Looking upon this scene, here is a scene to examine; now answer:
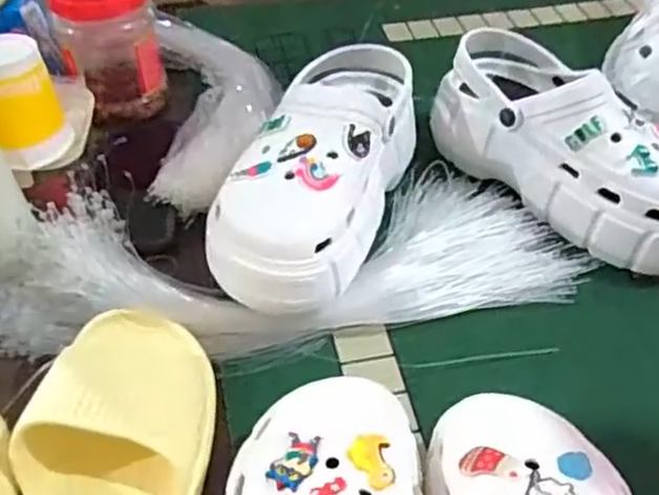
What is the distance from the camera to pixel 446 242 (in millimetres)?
559

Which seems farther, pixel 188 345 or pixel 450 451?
pixel 188 345

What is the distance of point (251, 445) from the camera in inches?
15.27

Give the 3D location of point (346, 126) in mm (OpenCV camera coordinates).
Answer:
(12, -86, 498)

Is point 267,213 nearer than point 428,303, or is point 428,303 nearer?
point 267,213

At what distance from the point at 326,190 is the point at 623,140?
230 millimetres

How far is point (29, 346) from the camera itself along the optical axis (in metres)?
0.50

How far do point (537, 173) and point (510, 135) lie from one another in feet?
0.13

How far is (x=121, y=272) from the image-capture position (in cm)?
50.6

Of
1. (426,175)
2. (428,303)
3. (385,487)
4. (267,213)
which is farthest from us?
(426,175)

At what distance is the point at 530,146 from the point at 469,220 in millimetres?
78

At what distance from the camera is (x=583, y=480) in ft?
1.14

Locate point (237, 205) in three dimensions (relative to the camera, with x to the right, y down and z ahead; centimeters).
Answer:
(-6.3, -2.9, 48.0)

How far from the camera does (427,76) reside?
78.6cm

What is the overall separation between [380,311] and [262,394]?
107mm

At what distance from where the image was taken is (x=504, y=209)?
1.889 ft

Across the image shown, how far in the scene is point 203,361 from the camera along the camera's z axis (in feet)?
1.55

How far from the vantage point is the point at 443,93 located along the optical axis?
619 millimetres

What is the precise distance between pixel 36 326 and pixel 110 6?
0.29 m

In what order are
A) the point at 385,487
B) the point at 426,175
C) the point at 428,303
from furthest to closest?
the point at 426,175
the point at 428,303
the point at 385,487

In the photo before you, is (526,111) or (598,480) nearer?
(598,480)

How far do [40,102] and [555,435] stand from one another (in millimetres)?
438

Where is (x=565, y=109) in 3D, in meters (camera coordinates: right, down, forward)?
(0.180, -0.105, 0.538)
